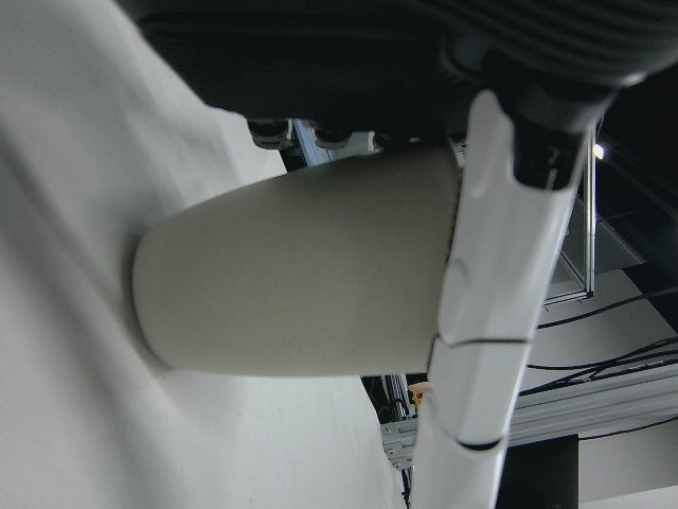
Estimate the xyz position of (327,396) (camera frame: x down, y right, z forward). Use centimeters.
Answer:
(12.1, -1.1, 41.3)

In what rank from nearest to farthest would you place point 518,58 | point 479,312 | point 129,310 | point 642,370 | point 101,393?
point 518,58 → point 479,312 → point 101,393 → point 129,310 → point 642,370

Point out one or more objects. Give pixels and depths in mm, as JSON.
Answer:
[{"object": "cup", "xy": [306, 276], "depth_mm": 125}]

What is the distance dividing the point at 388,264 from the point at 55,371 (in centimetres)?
8.6

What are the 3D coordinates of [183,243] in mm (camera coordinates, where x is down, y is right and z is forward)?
(-3, -47, 145)

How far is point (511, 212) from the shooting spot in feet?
0.26

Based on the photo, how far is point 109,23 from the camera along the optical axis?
19.1 cm

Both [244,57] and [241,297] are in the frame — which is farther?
[241,297]

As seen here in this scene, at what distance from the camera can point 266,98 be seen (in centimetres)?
9.3

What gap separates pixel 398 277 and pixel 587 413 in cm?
63.8

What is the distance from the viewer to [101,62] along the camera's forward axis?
17.8 centimetres

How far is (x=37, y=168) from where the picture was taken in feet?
0.43

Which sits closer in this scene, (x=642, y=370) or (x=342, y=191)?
(x=342, y=191)

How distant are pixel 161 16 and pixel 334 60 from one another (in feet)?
0.09

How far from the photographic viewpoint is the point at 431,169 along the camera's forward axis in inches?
4.77

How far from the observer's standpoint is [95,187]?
155 mm

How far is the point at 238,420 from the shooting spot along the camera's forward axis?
0.724ft

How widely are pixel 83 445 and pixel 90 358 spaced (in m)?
0.02
